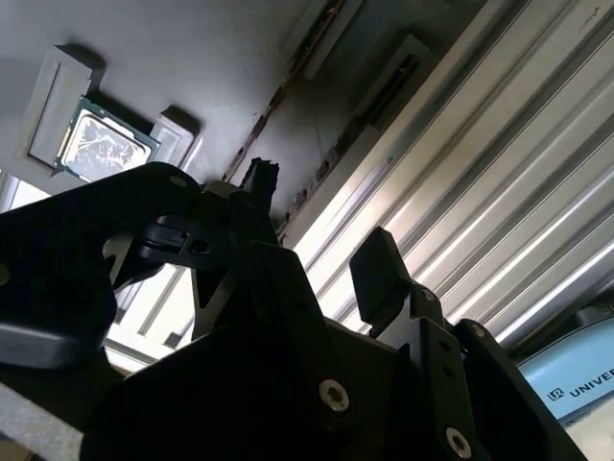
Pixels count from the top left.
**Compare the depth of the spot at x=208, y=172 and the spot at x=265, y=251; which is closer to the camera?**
spot at x=265, y=251

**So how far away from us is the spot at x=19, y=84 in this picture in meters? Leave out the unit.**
0.166

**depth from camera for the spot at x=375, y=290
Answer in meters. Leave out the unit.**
0.134

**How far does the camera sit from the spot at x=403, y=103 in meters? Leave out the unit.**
0.177

